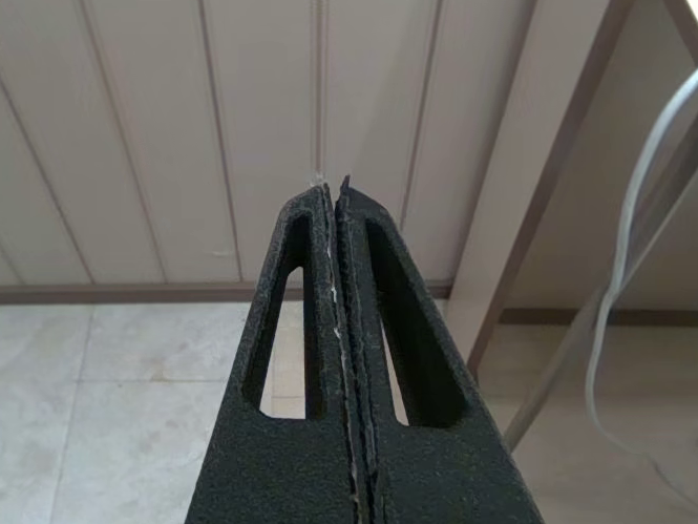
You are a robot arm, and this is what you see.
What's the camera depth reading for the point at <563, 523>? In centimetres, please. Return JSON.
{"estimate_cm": 96.4}
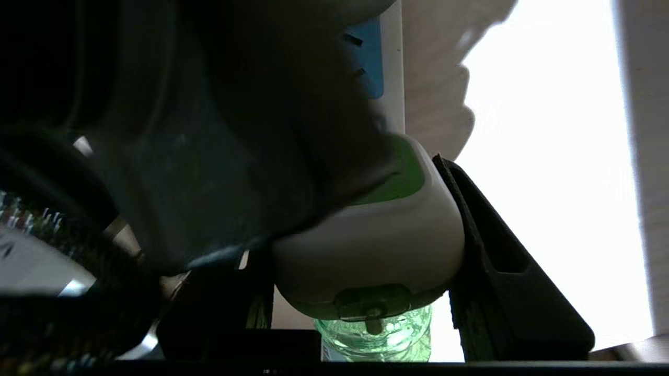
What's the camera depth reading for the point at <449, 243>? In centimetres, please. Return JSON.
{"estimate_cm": 8.1}
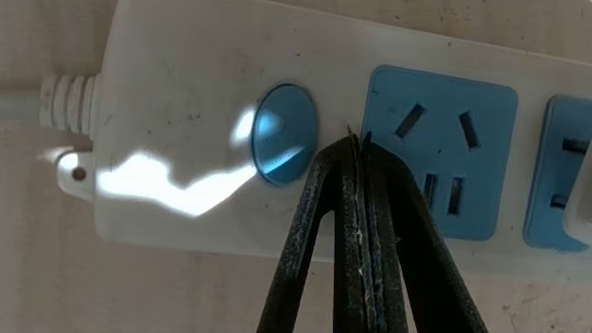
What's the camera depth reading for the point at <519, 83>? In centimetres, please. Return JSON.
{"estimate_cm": 15.0}
